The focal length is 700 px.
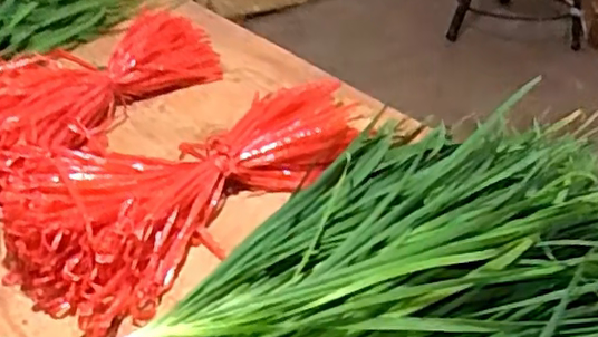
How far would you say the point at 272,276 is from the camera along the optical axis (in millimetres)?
478

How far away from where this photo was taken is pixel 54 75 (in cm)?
70.0

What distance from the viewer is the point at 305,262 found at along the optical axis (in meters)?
0.49

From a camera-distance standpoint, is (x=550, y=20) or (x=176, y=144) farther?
(x=550, y=20)

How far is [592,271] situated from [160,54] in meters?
0.49

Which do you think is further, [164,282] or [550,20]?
[550,20]

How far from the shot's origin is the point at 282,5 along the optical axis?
7.717 feet

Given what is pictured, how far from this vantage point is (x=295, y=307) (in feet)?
1.39

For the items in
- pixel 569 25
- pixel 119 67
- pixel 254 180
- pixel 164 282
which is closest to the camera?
pixel 164 282

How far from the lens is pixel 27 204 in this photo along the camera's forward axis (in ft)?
1.76

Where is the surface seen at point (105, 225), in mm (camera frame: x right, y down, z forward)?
(-157, 47, 559)

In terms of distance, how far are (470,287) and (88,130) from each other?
0.40 meters

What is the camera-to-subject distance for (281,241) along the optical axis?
519 millimetres

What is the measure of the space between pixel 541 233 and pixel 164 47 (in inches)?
17.70

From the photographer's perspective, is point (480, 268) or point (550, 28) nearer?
point (480, 268)

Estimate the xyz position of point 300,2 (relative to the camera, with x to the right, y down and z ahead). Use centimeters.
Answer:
(0.5, -55.7, 234.2)

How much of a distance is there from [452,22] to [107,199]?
1.77m

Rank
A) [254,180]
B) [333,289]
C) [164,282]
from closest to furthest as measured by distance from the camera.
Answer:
[333,289] < [164,282] < [254,180]

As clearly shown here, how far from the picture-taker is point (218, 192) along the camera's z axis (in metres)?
0.62

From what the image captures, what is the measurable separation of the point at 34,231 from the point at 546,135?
433 mm

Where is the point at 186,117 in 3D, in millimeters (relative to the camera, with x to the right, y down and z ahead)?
(-118, -53, 730)

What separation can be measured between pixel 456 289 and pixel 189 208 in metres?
0.24

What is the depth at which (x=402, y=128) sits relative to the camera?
0.71 m
